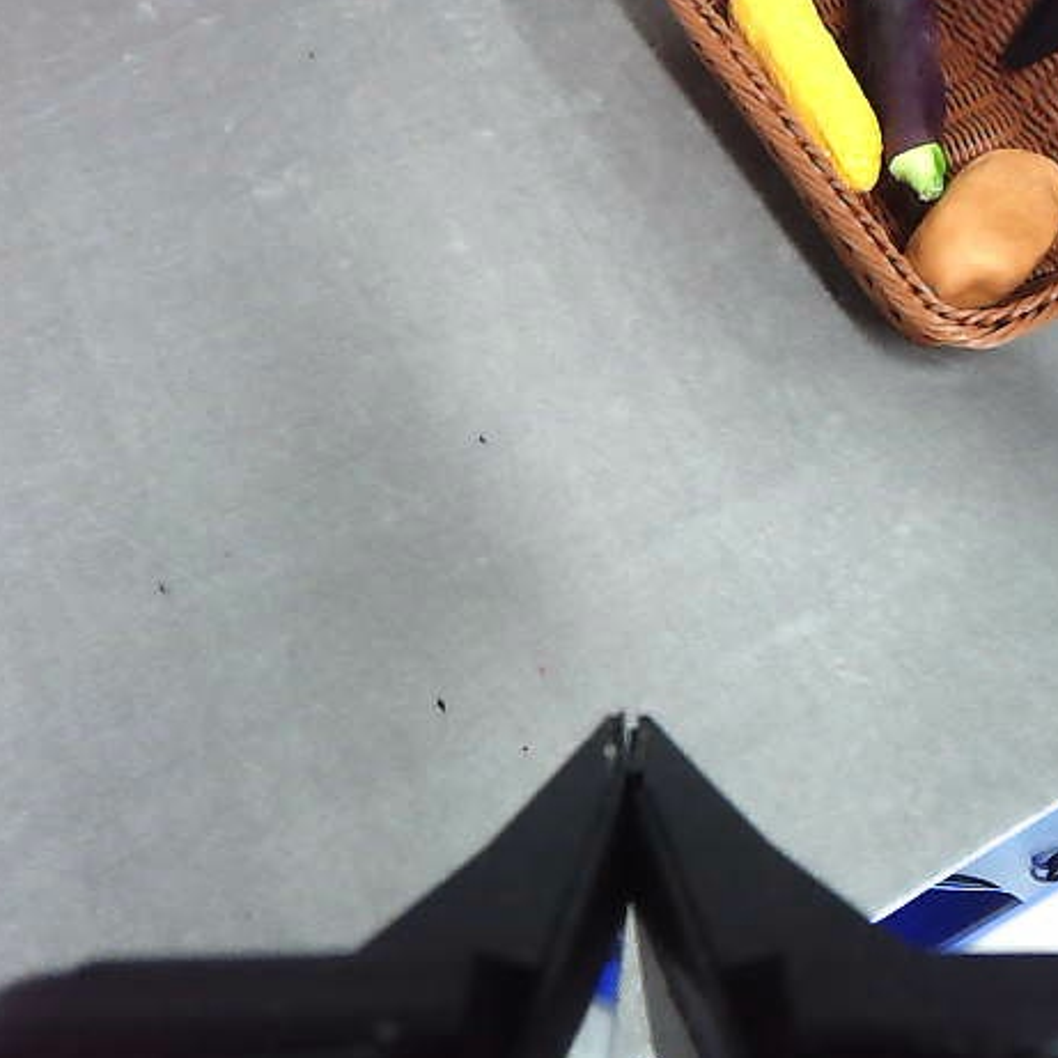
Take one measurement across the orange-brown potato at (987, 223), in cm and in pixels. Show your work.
True size ~ 5.3 cm
Opposite edges: (945, 191), (1038, 262)
Size in pixels = sqrt((1038 - 945)**2 + (262 - 191)**2) = 117 px
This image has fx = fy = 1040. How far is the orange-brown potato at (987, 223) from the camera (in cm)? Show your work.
Distance = focal length * true size / size in pixels = 1040 * 5.3 / 117 = 47.1 cm
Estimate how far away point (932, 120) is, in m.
0.498
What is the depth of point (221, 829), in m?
0.395
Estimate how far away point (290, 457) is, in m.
0.456
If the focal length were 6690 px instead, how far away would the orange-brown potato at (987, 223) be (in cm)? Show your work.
Distance = focal length * true size / size in pixels = 6690 * 5.3 / 117 = 303.1 cm
